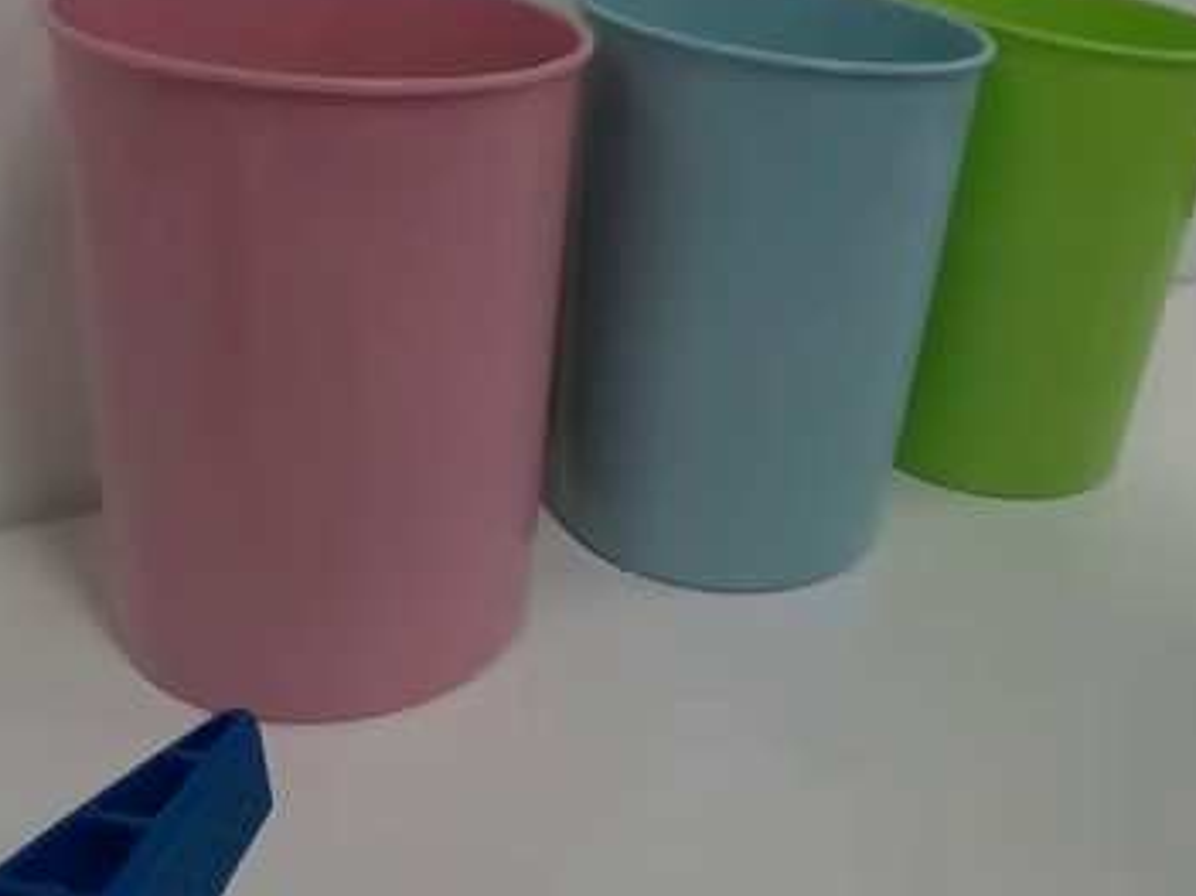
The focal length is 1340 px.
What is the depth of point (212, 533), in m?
0.423
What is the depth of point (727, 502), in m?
0.543
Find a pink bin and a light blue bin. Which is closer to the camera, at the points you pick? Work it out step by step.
Pink bin: at (304, 321), depth: about 39.2 cm
Light blue bin: at (761, 267), depth: about 49.7 cm
Comparison: 39.2 < 49.7
Closer: pink bin
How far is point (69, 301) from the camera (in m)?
0.504
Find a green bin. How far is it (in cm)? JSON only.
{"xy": [1061, 240], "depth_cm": 60.7}
